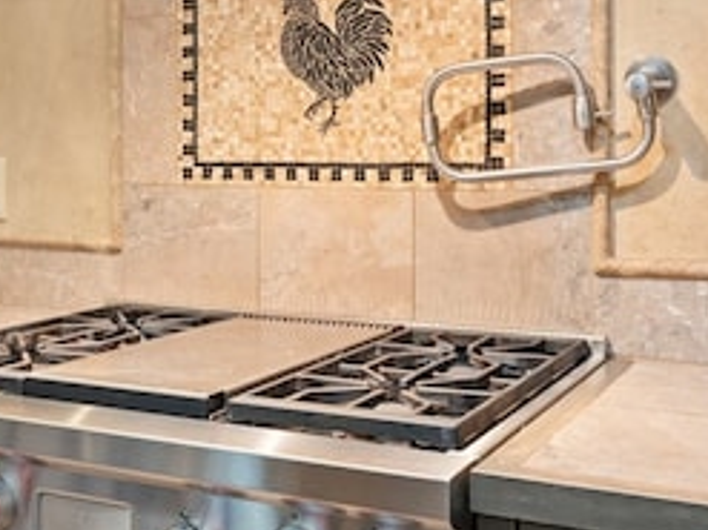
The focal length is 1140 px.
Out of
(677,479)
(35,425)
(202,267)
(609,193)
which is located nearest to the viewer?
(677,479)

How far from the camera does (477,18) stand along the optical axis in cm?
159

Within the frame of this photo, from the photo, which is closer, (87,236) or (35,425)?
(35,425)

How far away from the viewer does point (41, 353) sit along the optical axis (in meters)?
1.46

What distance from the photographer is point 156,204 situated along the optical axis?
73.1 inches

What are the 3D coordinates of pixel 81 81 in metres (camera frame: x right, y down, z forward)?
(-0.47, -0.32, 1.90)

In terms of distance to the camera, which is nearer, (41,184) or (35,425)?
(35,425)

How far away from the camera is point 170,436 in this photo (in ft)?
3.68

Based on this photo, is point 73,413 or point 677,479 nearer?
point 677,479

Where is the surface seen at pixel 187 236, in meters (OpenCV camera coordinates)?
(-0.27, -0.05, 1.84)

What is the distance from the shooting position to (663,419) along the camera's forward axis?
1222 mm

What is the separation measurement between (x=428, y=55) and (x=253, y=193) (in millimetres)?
356

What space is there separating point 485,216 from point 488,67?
22cm

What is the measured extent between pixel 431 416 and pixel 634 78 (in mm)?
618

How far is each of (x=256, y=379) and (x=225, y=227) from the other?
0.55m

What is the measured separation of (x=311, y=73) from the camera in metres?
1.71

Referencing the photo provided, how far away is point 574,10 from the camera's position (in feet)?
5.05

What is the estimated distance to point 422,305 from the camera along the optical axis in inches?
66.1

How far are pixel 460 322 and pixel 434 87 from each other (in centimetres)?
34

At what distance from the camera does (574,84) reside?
1.52 metres

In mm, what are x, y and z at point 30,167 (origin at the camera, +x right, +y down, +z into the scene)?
(-576, -173, 1976)

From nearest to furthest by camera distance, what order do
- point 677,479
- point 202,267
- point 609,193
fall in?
point 677,479
point 609,193
point 202,267

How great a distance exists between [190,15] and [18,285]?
595 millimetres
